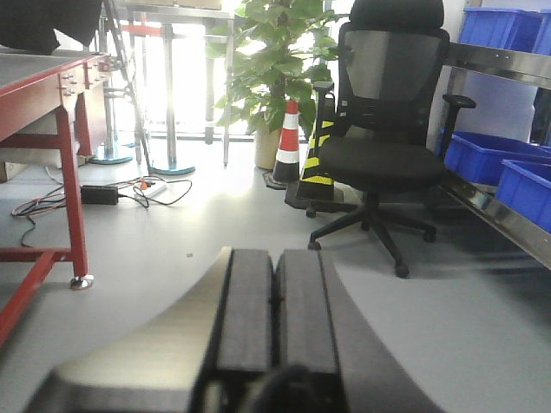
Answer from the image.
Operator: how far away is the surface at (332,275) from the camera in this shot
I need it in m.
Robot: 0.10 m.
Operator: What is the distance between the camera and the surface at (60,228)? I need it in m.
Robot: 1.94 m.
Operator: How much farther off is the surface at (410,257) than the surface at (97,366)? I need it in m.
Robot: 1.86 m.
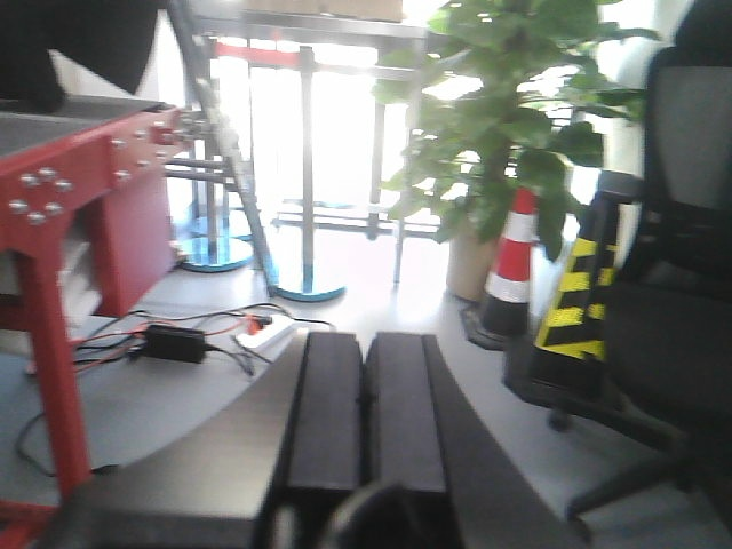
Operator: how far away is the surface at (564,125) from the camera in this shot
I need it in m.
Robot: 1.70 m.
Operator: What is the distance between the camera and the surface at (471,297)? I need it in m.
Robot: 2.07 m.
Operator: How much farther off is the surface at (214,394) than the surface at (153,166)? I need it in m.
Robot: 0.40 m.
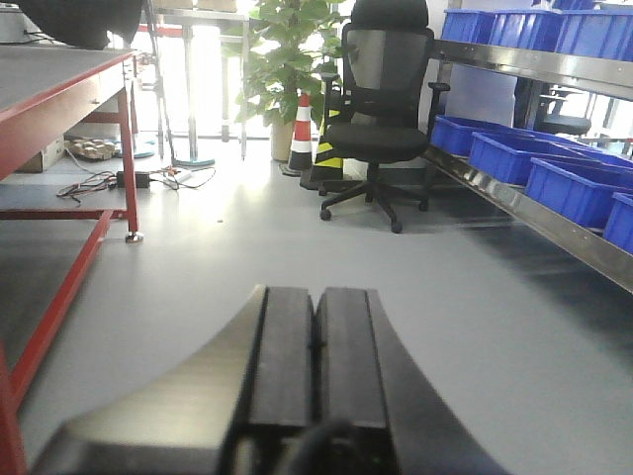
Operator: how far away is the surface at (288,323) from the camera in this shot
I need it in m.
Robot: 0.10 m.
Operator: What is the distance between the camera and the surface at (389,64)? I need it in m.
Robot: 2.61 m.
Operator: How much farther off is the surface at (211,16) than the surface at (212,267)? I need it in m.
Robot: 1.06 m.
